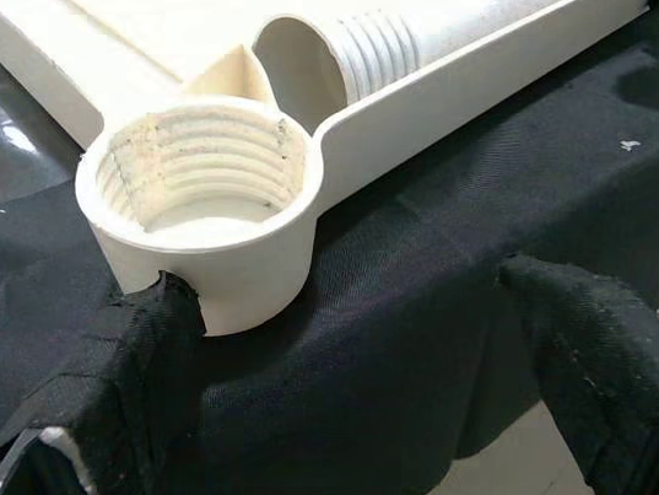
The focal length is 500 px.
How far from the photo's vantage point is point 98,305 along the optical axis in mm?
127

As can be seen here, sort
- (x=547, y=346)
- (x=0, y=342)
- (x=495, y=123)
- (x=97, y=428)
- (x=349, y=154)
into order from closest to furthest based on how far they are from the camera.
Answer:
(x=97, y=428) → (x=547, y=346) → (x=0, y=342) → (x=349, y=154) → (x=495, y=123)

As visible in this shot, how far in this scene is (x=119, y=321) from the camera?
0.253 feet

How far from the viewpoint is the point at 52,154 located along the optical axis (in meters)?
0.169

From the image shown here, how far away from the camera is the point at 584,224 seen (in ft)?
0.561

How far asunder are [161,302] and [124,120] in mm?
58

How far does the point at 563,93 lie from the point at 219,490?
19.7 cm

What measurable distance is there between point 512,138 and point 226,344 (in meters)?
0.127

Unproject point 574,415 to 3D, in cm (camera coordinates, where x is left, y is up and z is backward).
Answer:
(-3.9, -2.7, -8.0)

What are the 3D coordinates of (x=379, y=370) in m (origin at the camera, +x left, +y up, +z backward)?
(-0.014, -0.035, -0.142)

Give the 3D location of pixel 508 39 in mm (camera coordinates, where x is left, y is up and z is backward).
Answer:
(-66, 77, -180)

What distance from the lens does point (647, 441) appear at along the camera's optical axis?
0.064m

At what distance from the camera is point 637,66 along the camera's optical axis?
22.9 cm

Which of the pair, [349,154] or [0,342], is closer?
[0,342]

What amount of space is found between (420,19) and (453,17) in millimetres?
18

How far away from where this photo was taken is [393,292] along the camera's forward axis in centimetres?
14.0

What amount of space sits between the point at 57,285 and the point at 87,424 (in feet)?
0.263

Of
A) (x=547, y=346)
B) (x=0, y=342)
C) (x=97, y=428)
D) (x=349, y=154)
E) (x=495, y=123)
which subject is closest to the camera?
(x=97, y=428)

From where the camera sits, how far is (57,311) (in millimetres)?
125

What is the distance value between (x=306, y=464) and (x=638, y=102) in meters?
0.196

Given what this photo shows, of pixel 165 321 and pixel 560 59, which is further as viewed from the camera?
pixel 560 59

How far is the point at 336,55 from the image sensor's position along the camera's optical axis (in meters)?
0.144

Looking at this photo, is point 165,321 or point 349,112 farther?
point 349,112
